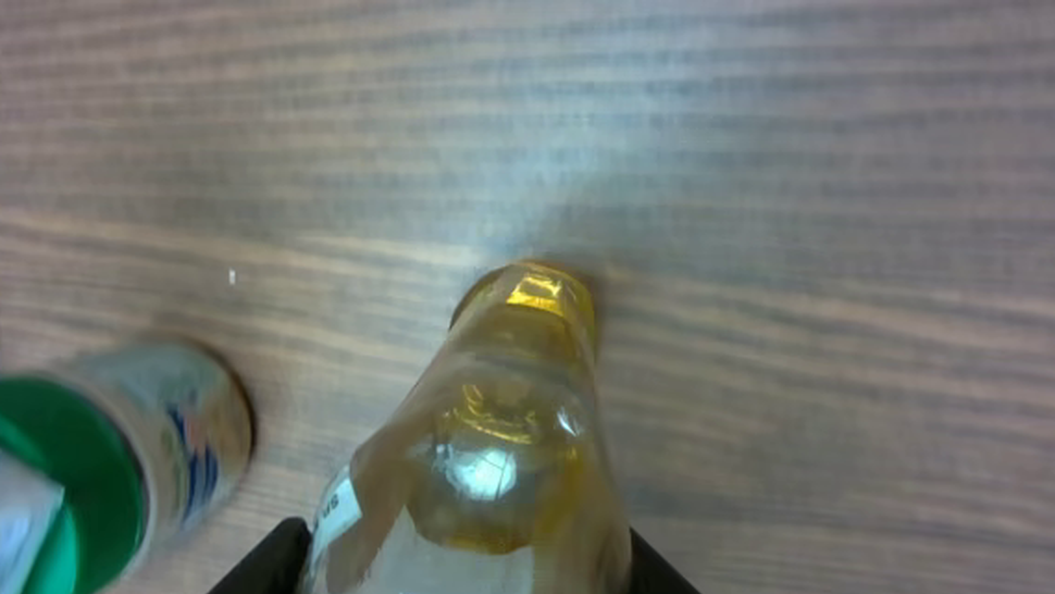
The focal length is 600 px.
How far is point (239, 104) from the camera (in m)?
0.20
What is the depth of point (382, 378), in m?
0.21
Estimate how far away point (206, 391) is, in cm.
19.8
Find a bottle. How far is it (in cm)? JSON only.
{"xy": [124, 419], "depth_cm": 16.3}
